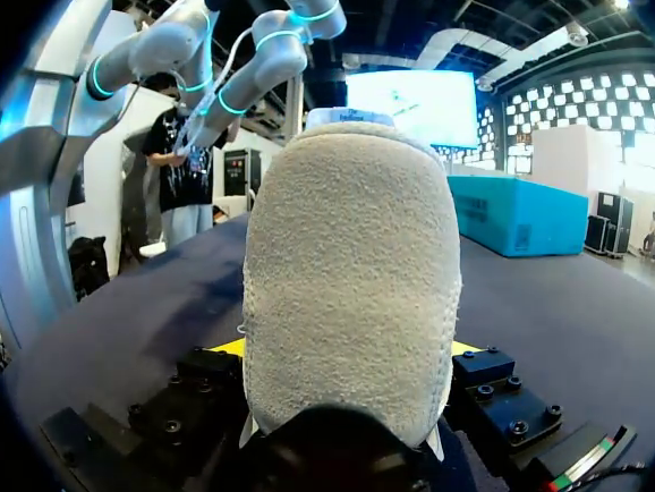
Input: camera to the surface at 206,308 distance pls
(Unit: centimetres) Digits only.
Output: 20.6
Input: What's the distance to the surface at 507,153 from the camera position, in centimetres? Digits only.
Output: 454.4
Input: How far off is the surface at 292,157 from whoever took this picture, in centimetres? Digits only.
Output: 6.8
